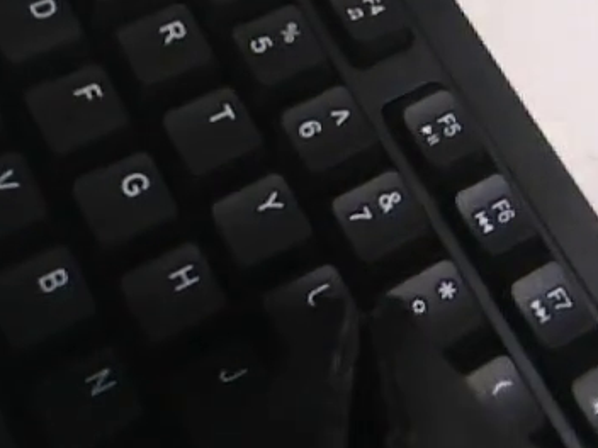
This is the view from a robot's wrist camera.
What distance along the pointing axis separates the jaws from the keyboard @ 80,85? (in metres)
0.047 metres

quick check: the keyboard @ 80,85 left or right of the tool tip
Left

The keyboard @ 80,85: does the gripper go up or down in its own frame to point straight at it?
Up

